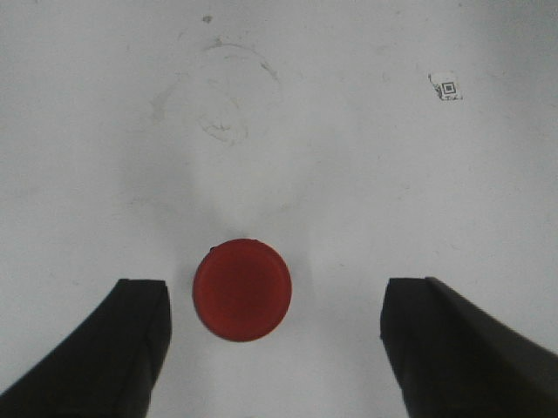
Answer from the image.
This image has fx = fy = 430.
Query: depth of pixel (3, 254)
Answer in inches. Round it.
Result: About 9 in.
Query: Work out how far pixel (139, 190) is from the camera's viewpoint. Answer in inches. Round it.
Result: It's about 9 in away.
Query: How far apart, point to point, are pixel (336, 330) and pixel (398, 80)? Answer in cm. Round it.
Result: Estimated: 15 cm.
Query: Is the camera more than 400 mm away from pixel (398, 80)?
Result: no
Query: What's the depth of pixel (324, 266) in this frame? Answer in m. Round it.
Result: Estimated at 0.23 m.
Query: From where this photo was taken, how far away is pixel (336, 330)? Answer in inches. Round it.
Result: 9 in.
